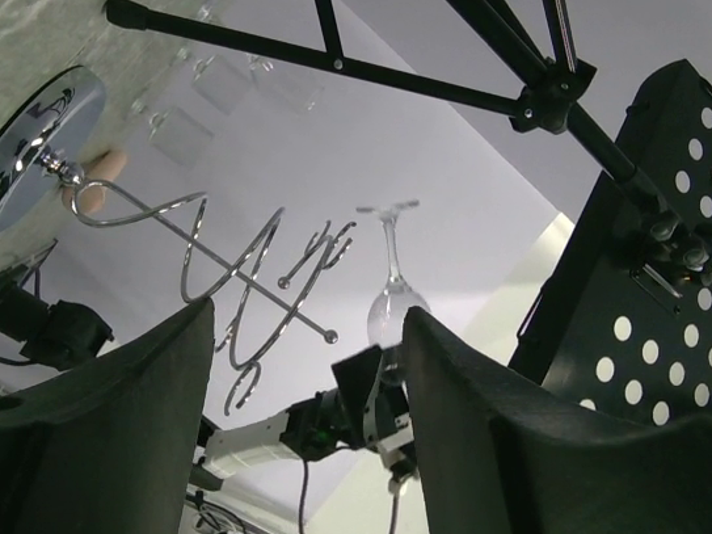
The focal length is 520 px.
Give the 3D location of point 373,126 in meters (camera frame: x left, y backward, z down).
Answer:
(-0.036, -1.095, -0.301)

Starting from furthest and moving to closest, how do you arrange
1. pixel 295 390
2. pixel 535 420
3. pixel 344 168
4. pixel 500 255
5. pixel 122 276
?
pixel 500 255, pixel 295 390, pixel 344 168, pixel 122 276, pixel 535 420

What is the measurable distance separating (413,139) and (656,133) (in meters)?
0.658

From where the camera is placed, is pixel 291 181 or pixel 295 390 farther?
pixel 295 390

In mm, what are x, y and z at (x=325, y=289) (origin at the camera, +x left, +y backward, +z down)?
(68, -1140, 49)

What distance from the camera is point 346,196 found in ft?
3.633

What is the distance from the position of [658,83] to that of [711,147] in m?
0.088

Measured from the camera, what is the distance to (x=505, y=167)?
121.6cm

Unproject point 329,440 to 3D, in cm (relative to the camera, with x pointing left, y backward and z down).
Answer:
(3.6, -70.5, 23.6)

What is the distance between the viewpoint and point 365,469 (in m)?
1.312

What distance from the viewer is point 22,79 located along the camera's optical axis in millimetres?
283

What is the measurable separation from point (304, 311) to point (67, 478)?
42.22 inches

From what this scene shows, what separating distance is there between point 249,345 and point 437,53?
72.2 centimetres

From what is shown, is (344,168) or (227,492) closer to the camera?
(344,168)

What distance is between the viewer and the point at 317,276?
111.9 centimetres

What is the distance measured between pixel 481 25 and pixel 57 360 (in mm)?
651

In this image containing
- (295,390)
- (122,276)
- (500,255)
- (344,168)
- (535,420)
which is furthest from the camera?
(500,255)

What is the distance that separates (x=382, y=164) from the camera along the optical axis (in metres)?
1.120

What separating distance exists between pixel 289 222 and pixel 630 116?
0.687 meters

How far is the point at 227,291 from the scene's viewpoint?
3.552 feet

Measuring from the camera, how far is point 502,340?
1.339 meters

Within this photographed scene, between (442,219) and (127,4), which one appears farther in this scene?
(442,219)

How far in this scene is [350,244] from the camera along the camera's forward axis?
1136 mm
